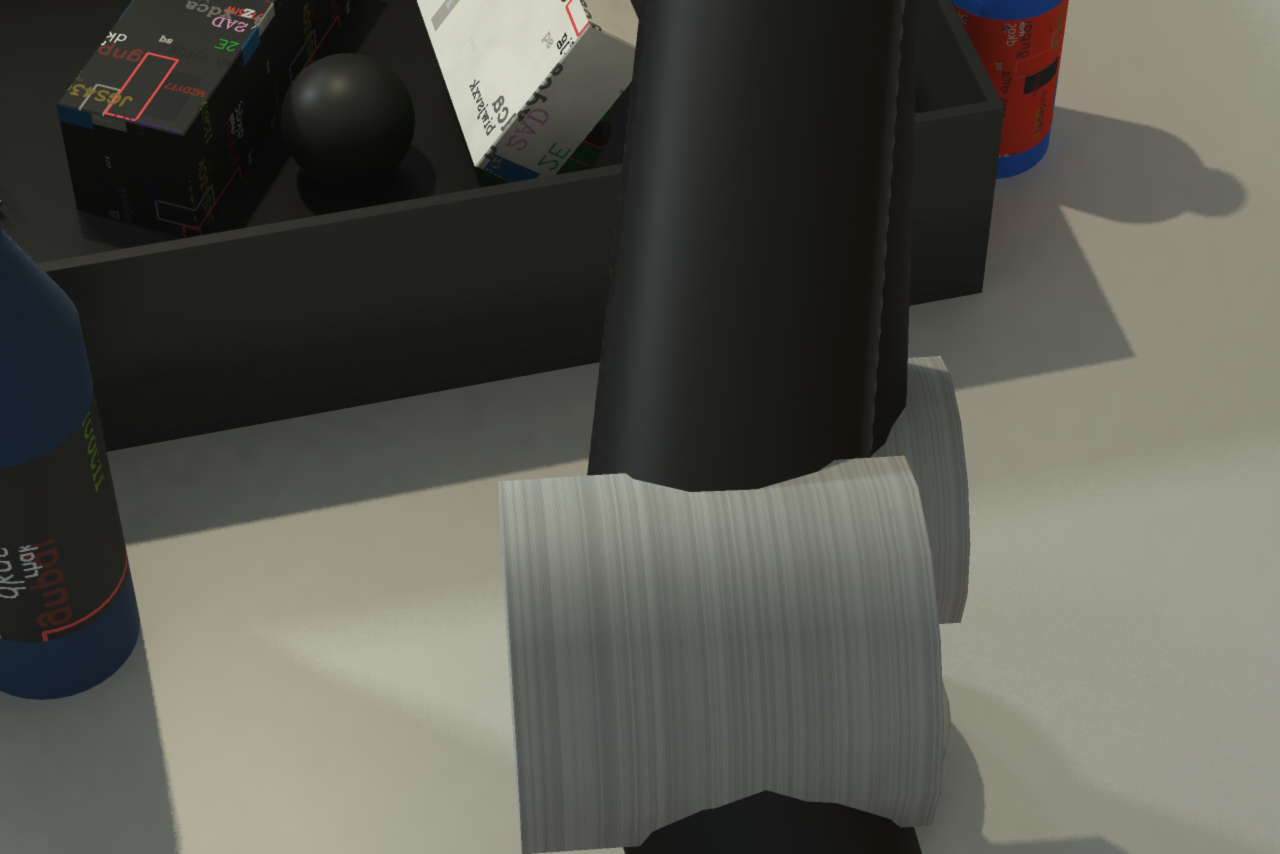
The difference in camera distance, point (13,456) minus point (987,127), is -0.7ft.
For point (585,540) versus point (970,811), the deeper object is point (970,811).
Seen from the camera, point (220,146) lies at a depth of 4.8ft.
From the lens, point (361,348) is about 4.4ft away.
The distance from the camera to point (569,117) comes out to 4.4ft.
